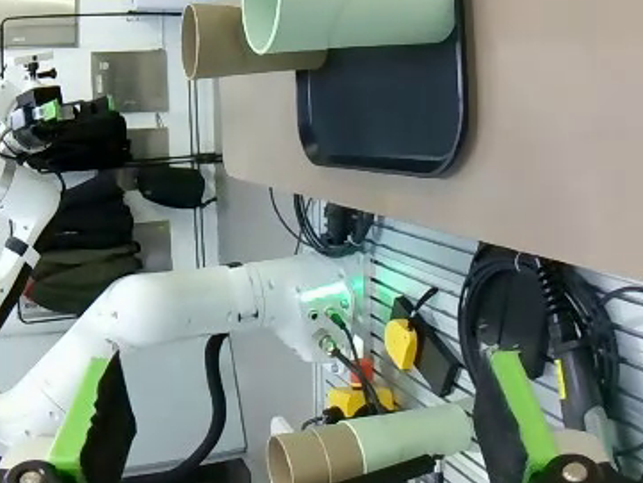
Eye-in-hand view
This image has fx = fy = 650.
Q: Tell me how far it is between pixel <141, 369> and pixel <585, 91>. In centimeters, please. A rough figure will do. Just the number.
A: 445
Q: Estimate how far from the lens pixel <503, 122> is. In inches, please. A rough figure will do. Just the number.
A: 18
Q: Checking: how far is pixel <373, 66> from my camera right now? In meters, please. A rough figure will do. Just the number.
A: 0.63
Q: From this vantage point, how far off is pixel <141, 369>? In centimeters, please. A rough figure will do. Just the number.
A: 446
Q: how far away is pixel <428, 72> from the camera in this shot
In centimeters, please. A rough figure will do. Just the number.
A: 54
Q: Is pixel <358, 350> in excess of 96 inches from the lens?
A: no
